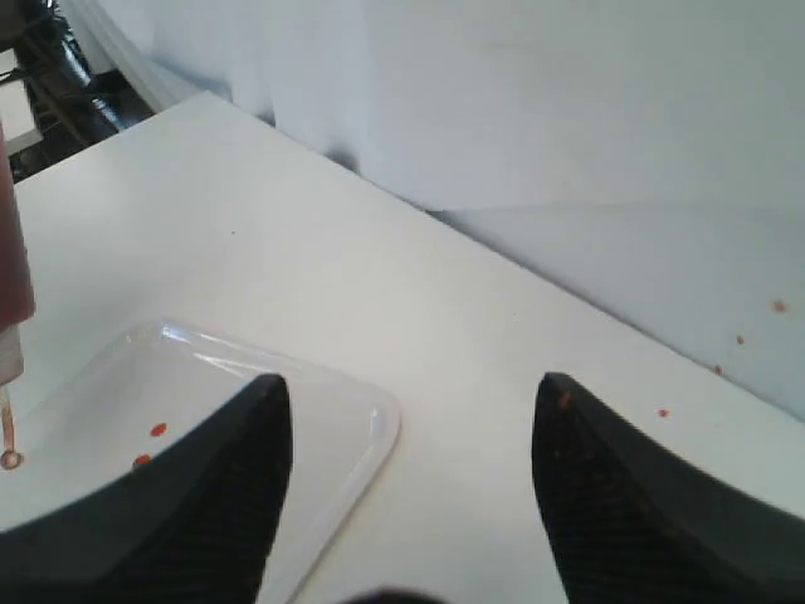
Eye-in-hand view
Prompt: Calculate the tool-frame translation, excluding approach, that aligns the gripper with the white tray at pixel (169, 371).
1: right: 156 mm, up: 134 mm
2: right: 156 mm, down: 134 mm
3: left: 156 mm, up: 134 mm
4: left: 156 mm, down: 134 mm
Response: 4: left: 156 mm, down: 134 mm

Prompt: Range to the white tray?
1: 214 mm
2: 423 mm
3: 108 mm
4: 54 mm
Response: 2: 423 mm

